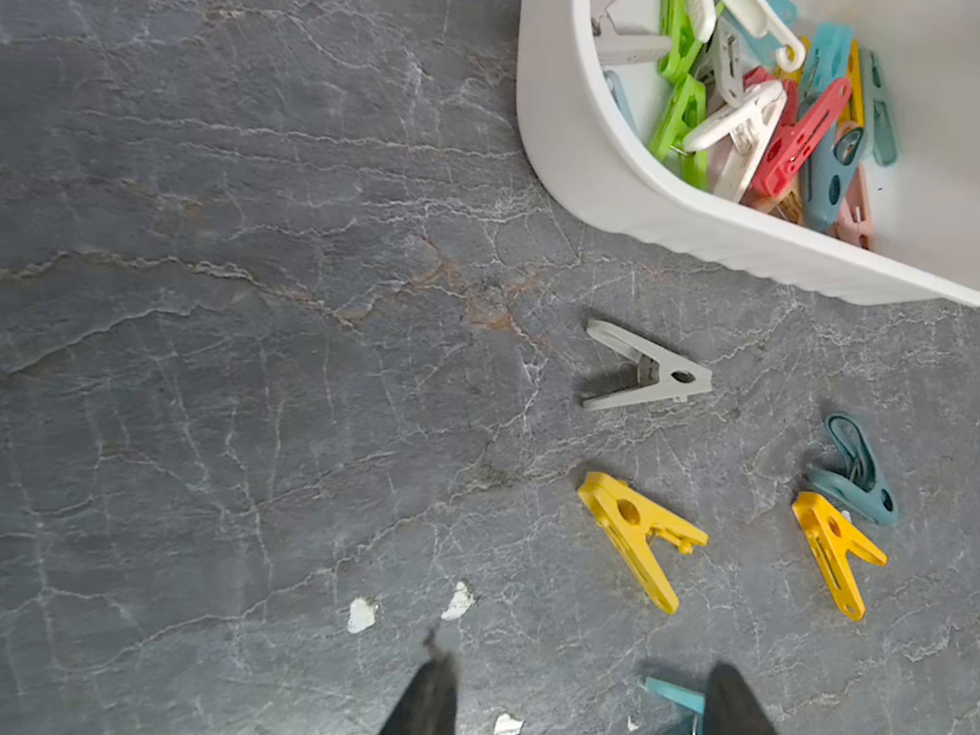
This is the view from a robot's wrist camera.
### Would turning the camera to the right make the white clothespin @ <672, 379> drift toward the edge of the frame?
No

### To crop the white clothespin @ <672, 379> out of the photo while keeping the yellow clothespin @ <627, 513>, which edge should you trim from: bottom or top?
Top

